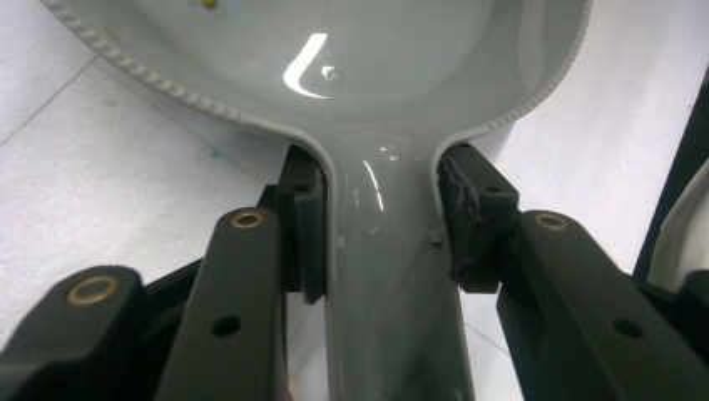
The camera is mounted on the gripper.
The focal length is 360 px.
Find the depth of the spot at pixel (x=507, y=127).
[1] 14 cm [2] 31 cm [3] 7 cm [4] 66 cm
Answer: [1] 14 cm
how far between the spot at pixel (x=35, y=284) and the spot at pixel (x=47, y=89)
[1] 4 cm [2] 5 cm
Answer: [2] 5 cm
I need to know which is nearer the camera, the spot at pixel (x=343, y=144) or the spot at pixel (x=480, y=296).
[1] the spot at pixel (x=480, y=296) [2] the spot at pixel (x=343, y=144)
Answer: [2] the spot at pixel (x=343, y=144)
Verify: the spot at pixel (x=102, y=146) has smaller depth from the camera than the spot at pixel (x=147, y=65).
[1] No [2] Yes
Answer: [1] No
Depth to the spot at pixel (x=47, y=89), please.
[1] 10 cm [2] 17 cm [3] 6 cm
Answer: [1] 10 cm
Tell me the distance from the viewpoint to the spot at pixel (x=35, y=284).
[1] 19 cm [2] 4 cm [3] 9 cm
Answer: [3] 9 cm
Using depth, how far is the spot at pixel (x=480, y=296) from the spot at pixel (x=343, y=144)?
[1] 15 cm [2] 4 cm [3] 7 cm
Answer: [3] 7 cm
